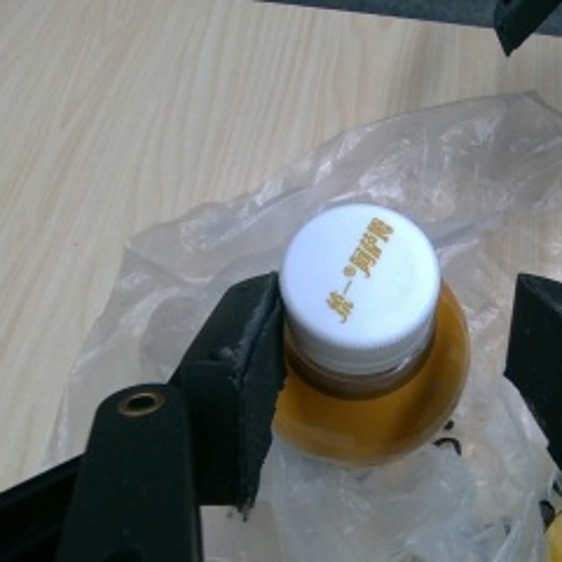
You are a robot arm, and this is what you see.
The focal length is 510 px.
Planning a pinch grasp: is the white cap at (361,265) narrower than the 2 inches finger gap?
Yes

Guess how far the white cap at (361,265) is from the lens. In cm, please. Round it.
About 8 centimetres

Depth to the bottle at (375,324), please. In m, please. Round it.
About 0.08 metres

